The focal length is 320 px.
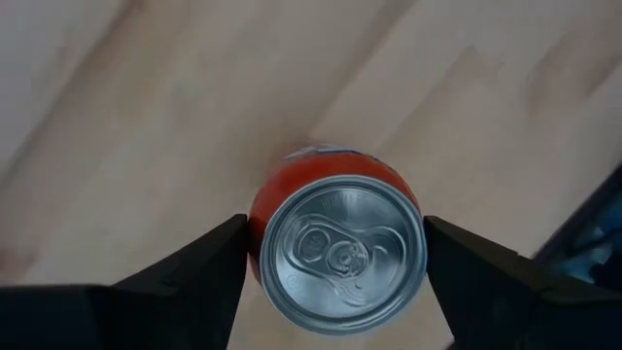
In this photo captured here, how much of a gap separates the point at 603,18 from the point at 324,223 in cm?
26.8

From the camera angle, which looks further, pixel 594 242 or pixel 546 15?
pixel 594 242

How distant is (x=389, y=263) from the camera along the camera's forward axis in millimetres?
101

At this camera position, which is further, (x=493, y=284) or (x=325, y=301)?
(x=325, y=301)

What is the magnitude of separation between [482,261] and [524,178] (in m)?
0.207

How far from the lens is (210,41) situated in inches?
7.95

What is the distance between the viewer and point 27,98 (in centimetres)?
19.9

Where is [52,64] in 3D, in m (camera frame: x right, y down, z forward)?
(-0.164, -0.072, 0.196)

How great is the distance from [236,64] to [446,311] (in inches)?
7.27

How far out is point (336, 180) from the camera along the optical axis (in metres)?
0.095

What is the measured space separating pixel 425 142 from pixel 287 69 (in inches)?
4.35

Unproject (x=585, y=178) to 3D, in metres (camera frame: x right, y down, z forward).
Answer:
(0.215, 0.000, 0.245)

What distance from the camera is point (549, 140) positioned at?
0.236 metres

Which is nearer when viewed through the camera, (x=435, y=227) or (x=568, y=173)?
(x=435, y=227)

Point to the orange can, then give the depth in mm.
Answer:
(335, 248), 99 mm

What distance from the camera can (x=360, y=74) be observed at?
0.214 meters

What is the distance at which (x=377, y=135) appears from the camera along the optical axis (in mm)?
224

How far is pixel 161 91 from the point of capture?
0.205 meters
